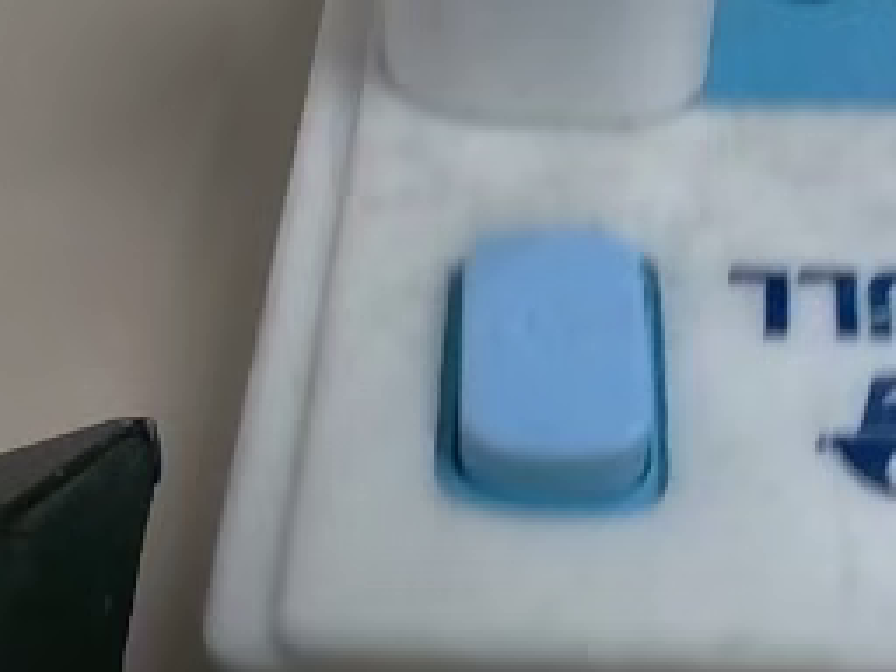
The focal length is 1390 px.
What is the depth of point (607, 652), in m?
0.07
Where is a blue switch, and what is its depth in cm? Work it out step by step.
Location: (558, 365)
Edges: (449, 369), (659, 369)
Span in pixels = 659 - 449 = 210 px
True span ≈ 1.2 cm
Distance = focal length * true span / span in pixels = 1390 * 1.2 / 210 = 7.9 cm
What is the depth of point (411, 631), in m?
0.07
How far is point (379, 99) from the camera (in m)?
0.10
